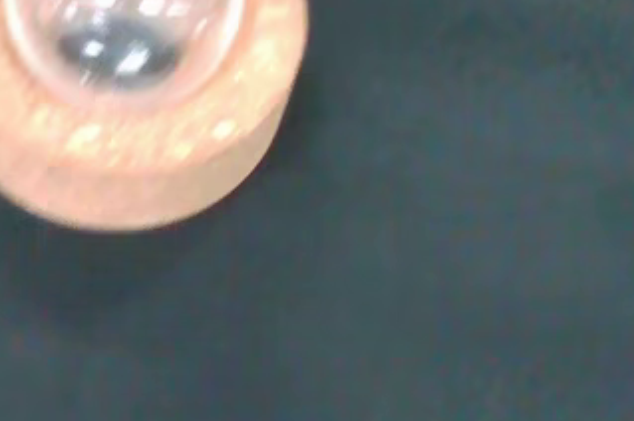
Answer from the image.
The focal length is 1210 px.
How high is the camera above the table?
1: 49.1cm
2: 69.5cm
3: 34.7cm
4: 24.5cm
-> 4
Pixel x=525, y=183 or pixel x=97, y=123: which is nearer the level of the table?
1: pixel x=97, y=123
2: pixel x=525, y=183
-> 2
